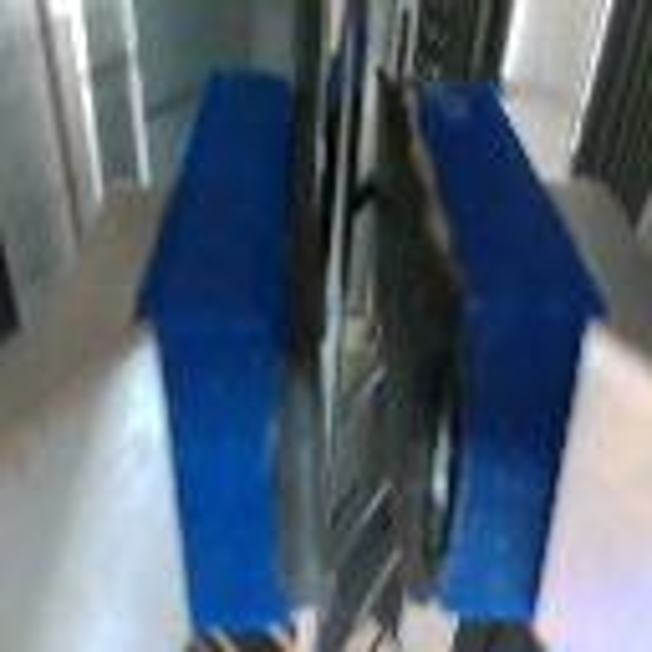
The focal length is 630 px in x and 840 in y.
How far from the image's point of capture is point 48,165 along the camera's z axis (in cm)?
13.1

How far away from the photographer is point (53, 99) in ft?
0.415

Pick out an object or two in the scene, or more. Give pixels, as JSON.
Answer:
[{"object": "handle", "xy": [338, 277]}]

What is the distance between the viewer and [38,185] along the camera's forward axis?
0.132m
